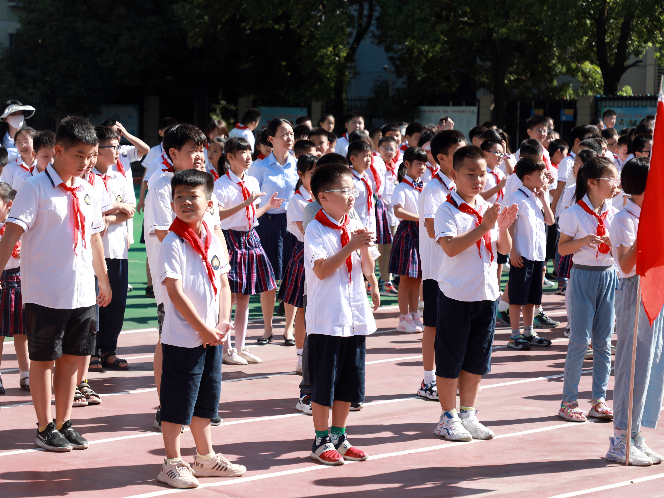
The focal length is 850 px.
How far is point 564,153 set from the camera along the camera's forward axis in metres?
10.6

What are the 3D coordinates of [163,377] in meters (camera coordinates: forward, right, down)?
(4.30, -0.85, 0.65)

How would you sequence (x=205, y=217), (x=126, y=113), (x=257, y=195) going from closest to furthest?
(x=205, y=217) → (x=257, y=195) → (x=126, y=113)

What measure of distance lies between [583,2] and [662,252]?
19.3m

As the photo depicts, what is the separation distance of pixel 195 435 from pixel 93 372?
8.18 feet

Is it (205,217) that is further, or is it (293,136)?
(293,136)

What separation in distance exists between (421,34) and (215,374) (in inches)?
868

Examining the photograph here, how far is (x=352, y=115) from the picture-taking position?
13.1 meters

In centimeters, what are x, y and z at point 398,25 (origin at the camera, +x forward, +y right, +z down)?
(2527, 195, -660)

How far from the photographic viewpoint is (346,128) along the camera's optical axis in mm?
13355

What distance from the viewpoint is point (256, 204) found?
7.48 meters

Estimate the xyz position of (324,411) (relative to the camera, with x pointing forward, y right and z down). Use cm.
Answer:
(466, -4, 89)

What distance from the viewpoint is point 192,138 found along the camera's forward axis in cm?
550

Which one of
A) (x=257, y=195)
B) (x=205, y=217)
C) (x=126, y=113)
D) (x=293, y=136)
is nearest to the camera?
(x=205, y=217)

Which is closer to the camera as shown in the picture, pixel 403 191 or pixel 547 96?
pixel 403 191

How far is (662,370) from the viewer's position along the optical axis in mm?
4659

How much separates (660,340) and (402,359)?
2847 millimetres

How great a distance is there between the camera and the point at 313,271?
182 inches

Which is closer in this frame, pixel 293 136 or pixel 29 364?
pixel 29 364

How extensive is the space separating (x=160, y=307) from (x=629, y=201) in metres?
3.01

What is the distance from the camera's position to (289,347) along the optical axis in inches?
299

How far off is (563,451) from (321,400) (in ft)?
4.73

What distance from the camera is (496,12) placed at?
78.9 feet
